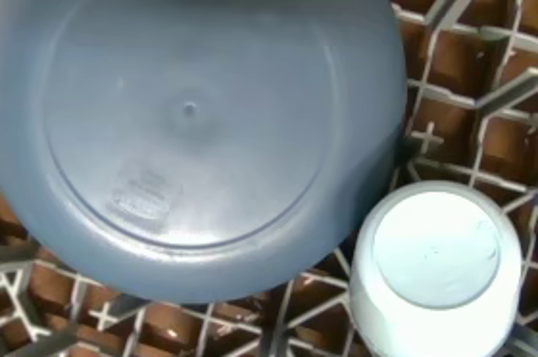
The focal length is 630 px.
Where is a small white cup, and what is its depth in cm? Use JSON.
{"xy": [437, 252], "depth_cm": 22.4}
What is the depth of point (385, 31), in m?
0.26
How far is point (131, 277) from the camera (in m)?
0.27
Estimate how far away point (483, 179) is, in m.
0.33
